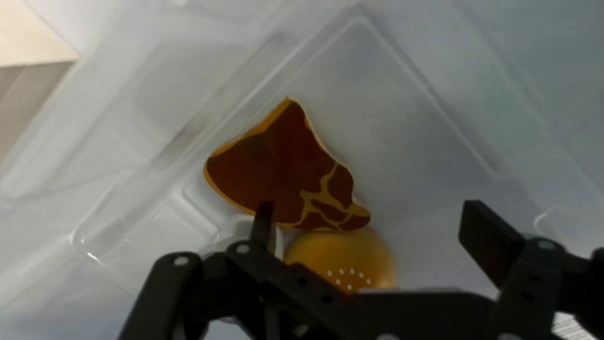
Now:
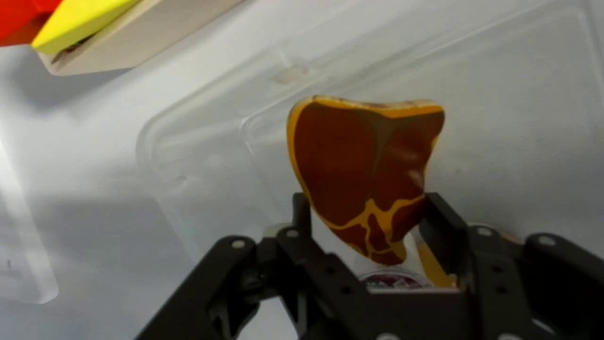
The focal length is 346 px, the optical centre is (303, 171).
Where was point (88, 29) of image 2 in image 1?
out of view
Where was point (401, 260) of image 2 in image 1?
moved
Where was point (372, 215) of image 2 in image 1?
moved
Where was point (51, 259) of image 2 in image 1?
out of view
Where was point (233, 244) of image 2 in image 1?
on the gripper
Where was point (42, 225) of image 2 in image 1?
out of view
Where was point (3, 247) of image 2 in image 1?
out of view
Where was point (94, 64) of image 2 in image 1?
out of view
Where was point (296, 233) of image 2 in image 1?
on the gripper
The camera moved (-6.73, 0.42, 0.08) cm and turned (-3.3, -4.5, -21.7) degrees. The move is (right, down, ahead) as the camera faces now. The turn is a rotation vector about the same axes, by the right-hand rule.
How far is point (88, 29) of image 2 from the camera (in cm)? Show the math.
In image 1: out of view, so can't triangulate
Depth ≈ 15.2 cm
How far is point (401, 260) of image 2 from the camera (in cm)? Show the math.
In image 1: it moved, so can't triangulate
Depth ≈ 16.5 cm
